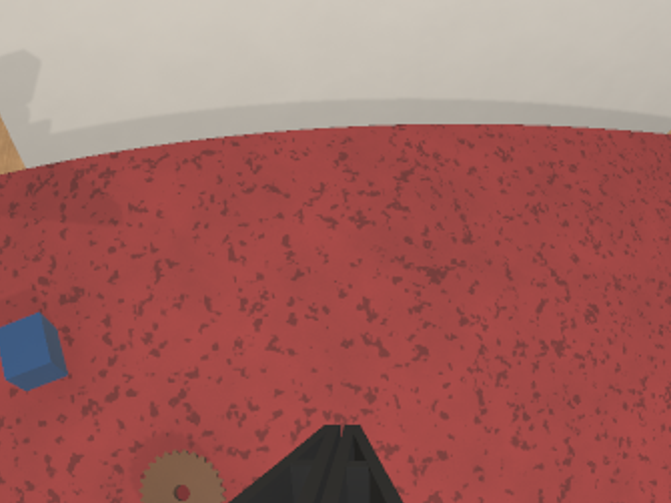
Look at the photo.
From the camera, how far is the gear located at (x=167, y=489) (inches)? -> approx. 8.5 in
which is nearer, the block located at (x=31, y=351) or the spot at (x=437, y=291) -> the block located at (x=31, y=351)
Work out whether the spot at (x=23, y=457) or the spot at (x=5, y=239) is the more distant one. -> the spot at (x=5, y=239)
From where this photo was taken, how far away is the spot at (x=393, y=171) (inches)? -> approx. 13.7 in
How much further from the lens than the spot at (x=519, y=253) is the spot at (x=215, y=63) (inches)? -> approx. 7.1 in
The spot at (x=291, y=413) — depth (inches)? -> approx. 10.2 in
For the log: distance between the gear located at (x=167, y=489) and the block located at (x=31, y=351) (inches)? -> approx. 3.9 in
